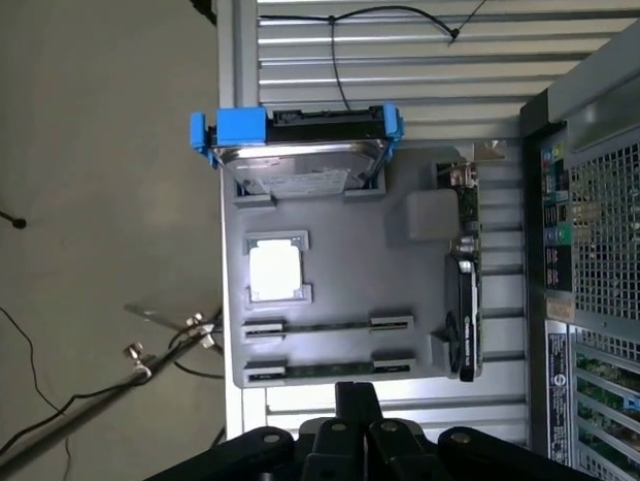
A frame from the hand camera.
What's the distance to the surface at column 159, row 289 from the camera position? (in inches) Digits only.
47.6
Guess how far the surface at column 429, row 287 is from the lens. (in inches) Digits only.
14.3
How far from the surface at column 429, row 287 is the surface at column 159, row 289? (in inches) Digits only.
40.5
